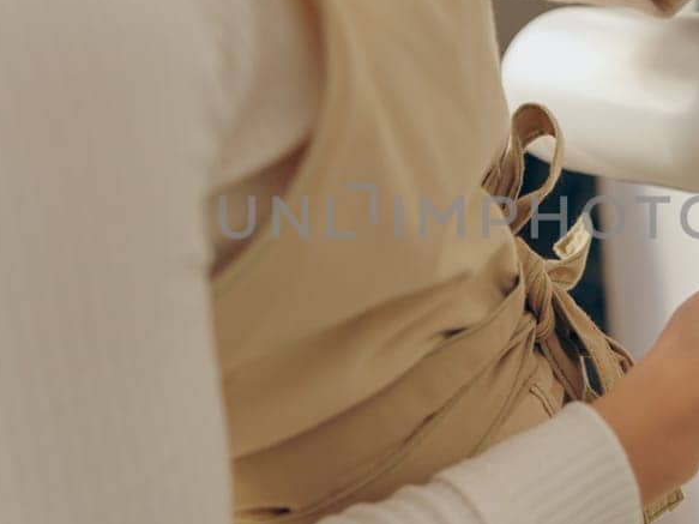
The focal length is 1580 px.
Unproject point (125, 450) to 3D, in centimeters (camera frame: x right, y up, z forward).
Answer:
(-7, -6, 48)

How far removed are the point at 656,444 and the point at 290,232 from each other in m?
0.19

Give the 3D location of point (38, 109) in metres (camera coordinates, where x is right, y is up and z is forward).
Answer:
(-0.09, 0.04, 0.44)

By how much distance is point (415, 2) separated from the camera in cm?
63

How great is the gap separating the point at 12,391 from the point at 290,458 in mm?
251

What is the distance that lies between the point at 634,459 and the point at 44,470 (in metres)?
0.28

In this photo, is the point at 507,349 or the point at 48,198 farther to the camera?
the point at 507,349

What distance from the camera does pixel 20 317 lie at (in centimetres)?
46

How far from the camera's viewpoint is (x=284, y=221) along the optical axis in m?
0.57

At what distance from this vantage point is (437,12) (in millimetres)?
637

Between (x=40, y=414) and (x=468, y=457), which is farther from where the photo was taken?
(x=468, y=457)

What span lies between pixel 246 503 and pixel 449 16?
0.79 ft

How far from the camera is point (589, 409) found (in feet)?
2.13

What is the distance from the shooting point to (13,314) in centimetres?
45

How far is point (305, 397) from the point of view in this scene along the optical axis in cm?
66

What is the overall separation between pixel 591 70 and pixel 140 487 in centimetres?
57

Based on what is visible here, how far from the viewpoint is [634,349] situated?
1.93 m

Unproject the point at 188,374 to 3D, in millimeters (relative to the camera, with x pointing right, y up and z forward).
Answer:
(-49, -34, 492)

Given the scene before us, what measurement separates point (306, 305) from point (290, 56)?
0.37 feet

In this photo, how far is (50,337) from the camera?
1.51 ft
